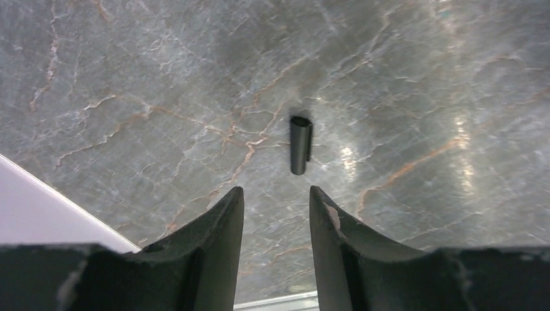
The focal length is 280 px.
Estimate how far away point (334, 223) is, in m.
0.092
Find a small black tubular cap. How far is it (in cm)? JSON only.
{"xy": [299, 144], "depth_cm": 17.1}
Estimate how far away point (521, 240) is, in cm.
24.7
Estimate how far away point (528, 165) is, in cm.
18.9
